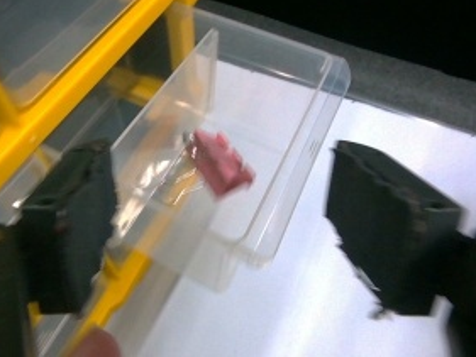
Determine the length of the pink binder clip. Measure in cm.
Answer: 4.4 cm.
How wide is the pink binder clip, so I know how far to open the claw? Measure in cm.
Answer: 2.6 cm.
